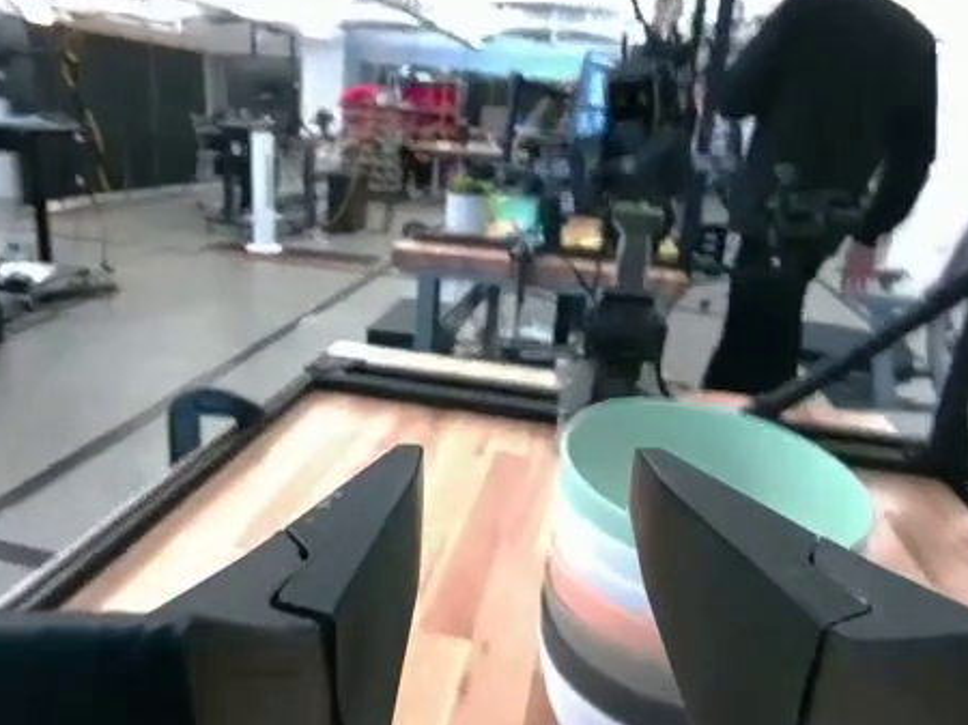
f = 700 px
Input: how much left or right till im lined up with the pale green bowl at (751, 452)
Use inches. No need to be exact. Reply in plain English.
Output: 6 in to the right, more or less.
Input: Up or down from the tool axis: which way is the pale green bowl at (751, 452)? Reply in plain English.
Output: Go down.
